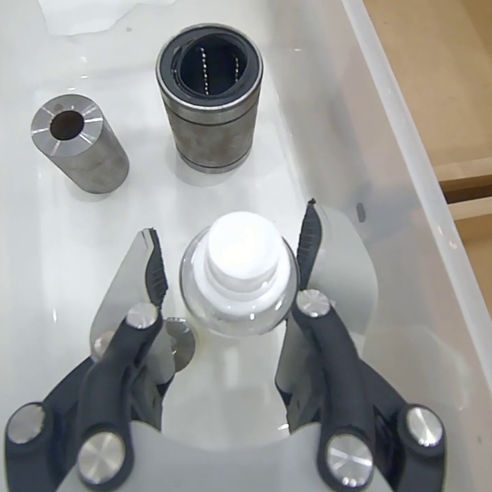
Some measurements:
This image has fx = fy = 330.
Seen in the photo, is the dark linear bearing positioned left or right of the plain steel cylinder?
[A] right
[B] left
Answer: A
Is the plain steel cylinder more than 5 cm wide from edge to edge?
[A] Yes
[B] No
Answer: B
